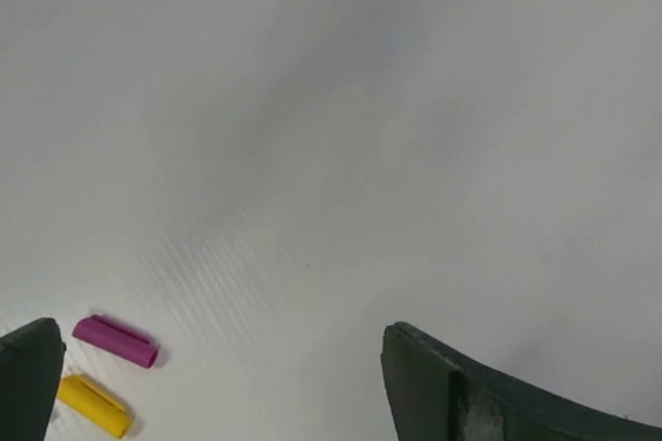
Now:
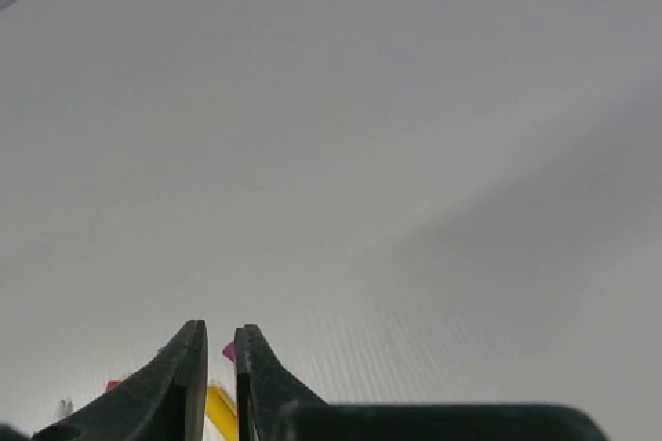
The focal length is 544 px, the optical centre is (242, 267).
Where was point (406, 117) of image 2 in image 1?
[212, 12]
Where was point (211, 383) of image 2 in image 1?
[70, 372]
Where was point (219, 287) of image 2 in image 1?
[47, 258]
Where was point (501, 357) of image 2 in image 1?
[367, 264]
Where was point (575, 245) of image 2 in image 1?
[415, 130]
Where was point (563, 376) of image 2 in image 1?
[427, 269]
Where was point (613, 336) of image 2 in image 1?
[464, 217]
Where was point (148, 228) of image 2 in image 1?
out of view
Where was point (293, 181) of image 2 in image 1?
[100, 112]
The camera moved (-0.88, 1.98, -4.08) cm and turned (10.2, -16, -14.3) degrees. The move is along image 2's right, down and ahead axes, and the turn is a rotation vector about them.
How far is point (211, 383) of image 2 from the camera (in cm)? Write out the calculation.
In image 1: (70, 372)
Lens distortion: small
Corrected for the turn = (70, 372) rotated by (-10.2, 16, 14.3) degrees = (190, 440)
Disparity in y = 440 − 383 = 57 px
Pixels from centre = 440 − 267 = 173 px
Depth = (focal length × move down − pixels from centre × move ahead) ÷ disparity = (544 × 1.98 − 173 × (-4.08)) ÷ 57 = (1077.12 − (-705.84)) ÷ 57 = 1782.96 ÷ 57 = 31.3 cm
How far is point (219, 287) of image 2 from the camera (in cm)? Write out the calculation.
In image 1: (47, 258)
Lens distortion: small
Corrected for the turn = (47, 258) rotated by (-10.2, 16, 14.3) degrees = (201, 326)
Disparity in y = 326 − 287 = 39 px
Pixels from centre = 326 − 267 = 59 px
Depth = (focal length × move down − pixels from centre × move ahead) ÷ disparity = (544 × 1.98 − 59 × (-4.08)) ÷ 39 = (1077.12 − (-240.72)) ÷ 39 = 1317.84 ÷ 39 = 33.8 cm
